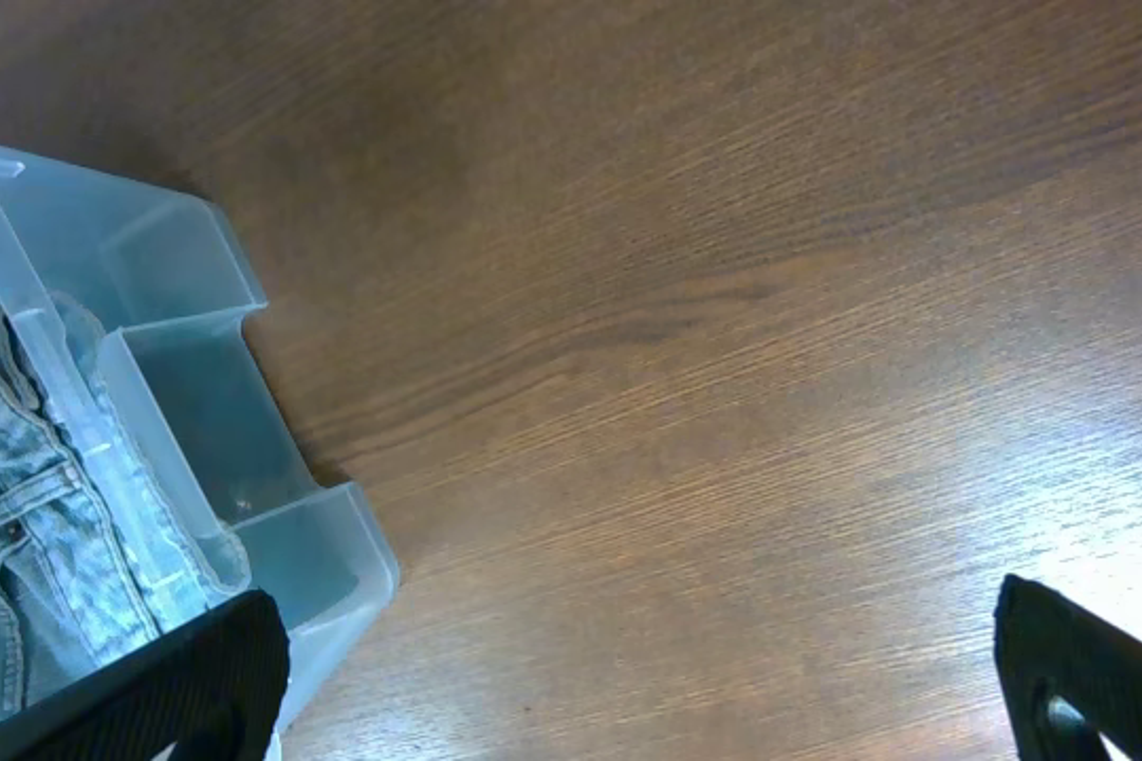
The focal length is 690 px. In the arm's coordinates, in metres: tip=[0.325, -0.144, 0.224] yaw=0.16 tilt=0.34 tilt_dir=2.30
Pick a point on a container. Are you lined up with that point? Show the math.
Container: at (64, 229)
Going straight down, the gripper lands at: (707, 382)
Gap right in the image ≈ -0.289 m
Gap up in the image ≈ 0.070 m
Image right, in the arm's axes = (cos(yaw), sin(yaw)) = (cos(0.16), sin(0.16)) = (0.987, 0.159)
Image up, in the arm's axes = (-sin(yaw), cos(yaw)) = (-0.159, 0.987)
Move = gap right × image right + gap up × image up = -0.289 × (0.987, 0.159) + 0.070 × (-0.159, 0.987) = (-0.296, 0.023) m
Target = tip + move = (0.325, -0.144) + (-0.296, 0.023) = (0.029, -0.121) m
Distance to move = √((-0.296)² + 0.023²) = 0.297 m
Lined up (within 0.02 m)? 0.297 ≥ 0.02, so no
